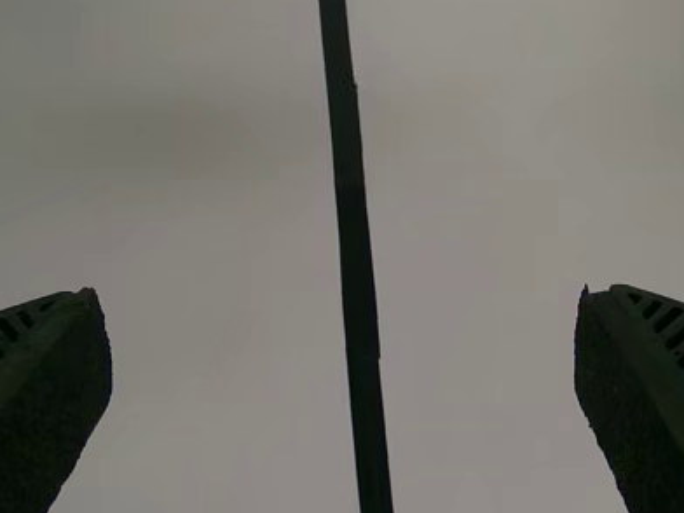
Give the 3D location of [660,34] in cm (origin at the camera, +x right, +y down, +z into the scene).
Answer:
(23.2, -16.2, 48.2)

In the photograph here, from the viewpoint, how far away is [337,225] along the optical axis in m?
0.42

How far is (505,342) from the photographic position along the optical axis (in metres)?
0.40

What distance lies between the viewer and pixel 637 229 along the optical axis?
0.43 meters

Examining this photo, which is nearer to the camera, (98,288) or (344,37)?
(98,288)

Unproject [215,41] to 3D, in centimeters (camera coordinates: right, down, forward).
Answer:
(-8.1, -13.9, 45.0)

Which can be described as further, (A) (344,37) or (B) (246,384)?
(A) (344,37)

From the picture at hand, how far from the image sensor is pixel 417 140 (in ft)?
1.44

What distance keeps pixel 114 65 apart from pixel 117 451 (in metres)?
0.23

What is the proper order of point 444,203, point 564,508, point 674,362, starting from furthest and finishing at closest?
point 444,203 → point 564,508 → point 674,362

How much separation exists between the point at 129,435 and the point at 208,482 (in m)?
0.05

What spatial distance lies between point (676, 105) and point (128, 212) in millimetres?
371

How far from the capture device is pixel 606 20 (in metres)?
0.48

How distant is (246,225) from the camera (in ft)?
1.35

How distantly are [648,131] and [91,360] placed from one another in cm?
43.8

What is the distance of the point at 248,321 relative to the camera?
1.295 feet

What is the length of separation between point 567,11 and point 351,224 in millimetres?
229

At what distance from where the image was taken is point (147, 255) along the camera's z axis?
403 millimetres

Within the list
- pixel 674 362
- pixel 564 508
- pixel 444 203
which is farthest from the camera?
pixel 444 203

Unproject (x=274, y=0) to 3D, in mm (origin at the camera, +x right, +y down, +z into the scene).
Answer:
(-44, -171, 462)

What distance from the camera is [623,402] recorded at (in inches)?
3.61

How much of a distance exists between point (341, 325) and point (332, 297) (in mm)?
17
